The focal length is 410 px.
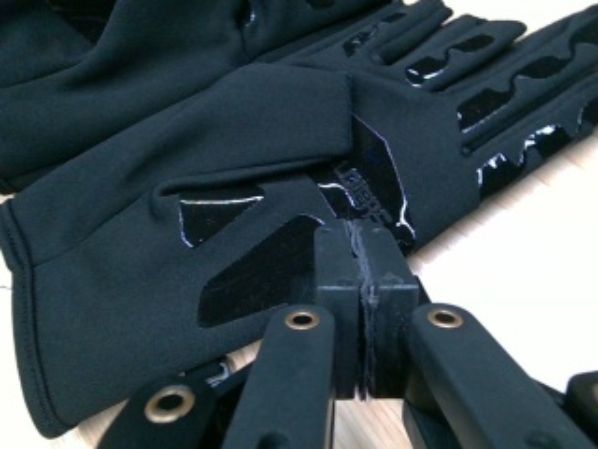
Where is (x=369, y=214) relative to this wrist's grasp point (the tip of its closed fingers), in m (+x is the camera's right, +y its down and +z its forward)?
(0.009, -0.010, 0.019)

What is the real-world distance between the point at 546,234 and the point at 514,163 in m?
0.02

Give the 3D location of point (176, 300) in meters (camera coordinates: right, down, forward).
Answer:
(-0.037, 0.023, 0.125)

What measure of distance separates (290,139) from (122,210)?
0.221ft

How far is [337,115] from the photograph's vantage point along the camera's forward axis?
0.15m

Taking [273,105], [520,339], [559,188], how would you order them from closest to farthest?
[520,339], [559,188], [273,105]

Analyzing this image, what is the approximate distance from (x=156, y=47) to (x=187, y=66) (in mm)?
16

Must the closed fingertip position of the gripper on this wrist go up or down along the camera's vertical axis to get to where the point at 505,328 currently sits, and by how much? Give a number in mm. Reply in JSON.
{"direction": "down", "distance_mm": 23}

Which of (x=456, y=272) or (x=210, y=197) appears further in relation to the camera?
(x=210, y=197)

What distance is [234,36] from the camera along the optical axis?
0.19 metres

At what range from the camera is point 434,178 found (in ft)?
0.42

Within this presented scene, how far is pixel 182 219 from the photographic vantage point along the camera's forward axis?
0.14m

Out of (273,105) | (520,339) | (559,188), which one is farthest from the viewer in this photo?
(273,105)

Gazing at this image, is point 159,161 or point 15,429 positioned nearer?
point 15,429

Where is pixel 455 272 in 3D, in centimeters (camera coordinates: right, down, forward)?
(4.6, 1.4, 11.9)

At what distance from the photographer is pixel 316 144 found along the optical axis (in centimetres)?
14.7

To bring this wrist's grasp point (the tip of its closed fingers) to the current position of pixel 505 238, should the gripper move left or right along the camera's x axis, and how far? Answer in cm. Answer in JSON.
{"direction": "right", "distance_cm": 5.2}

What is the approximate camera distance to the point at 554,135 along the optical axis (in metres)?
0.13

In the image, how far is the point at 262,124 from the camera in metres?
0.15

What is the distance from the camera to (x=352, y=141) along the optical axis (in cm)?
14.8

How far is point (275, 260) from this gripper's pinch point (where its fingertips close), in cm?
2.5

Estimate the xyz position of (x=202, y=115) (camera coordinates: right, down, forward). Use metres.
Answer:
(-0.036, -0.041, 0.155)

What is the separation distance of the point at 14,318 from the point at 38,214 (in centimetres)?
4.3

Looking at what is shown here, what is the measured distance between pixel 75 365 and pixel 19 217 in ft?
0.23

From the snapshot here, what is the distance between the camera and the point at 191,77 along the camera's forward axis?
0.18 m

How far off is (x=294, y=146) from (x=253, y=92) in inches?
1.09
